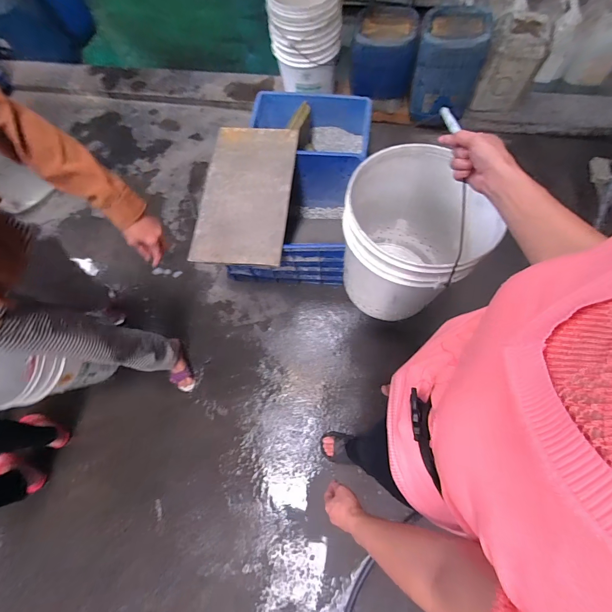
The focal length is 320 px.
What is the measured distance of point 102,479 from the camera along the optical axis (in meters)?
1.34

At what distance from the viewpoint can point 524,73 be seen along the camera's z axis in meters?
1.41

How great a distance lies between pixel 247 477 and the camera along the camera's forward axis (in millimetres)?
1212

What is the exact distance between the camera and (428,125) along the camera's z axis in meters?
1.60

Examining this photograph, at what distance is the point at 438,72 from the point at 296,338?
133.0 centimetres

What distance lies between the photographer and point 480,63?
135.6cm

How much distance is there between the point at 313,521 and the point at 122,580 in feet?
2.31

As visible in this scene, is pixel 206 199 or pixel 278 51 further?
pixel 278 51

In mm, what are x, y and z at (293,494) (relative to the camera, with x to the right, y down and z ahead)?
(-45, 695, 1170)

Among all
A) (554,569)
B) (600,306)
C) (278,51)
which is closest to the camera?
(554,569)

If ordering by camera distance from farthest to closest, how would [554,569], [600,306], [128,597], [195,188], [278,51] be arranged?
[195,188] > [278,51] > [128,597] > [600,306] > [554,569]

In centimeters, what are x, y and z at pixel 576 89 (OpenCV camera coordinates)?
(131.3, -105.0, 153.7)

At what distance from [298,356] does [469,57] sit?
57.24 inches

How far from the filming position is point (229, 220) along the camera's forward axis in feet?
3.75

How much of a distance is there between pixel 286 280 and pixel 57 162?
938 mm

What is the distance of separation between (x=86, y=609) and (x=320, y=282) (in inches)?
57.21

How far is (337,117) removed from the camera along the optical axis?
59.84 inches

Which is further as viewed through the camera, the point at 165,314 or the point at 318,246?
the point at 165,314

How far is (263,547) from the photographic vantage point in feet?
3.71

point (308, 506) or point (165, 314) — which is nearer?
point (308, 506)

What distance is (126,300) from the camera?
1453mm

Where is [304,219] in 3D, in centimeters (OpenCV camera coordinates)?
(-0.5, -40.9, 150.2)

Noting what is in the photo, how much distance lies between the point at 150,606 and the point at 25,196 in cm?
192.4
